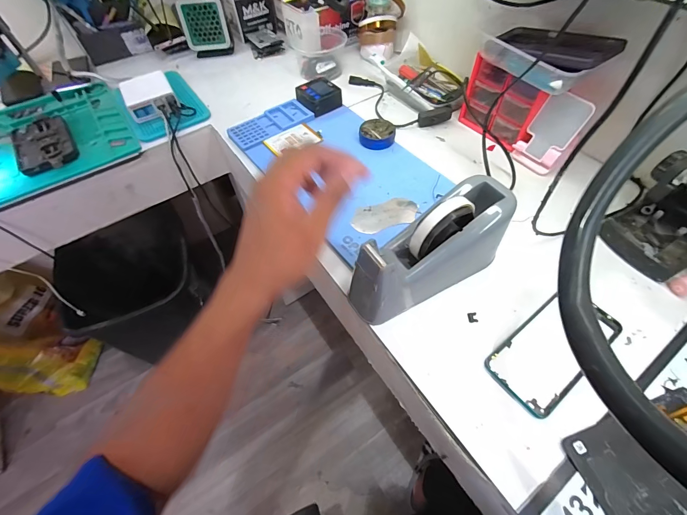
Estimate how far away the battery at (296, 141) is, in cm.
56.9
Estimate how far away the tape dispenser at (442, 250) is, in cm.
36.9
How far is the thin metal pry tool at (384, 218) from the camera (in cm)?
46.6
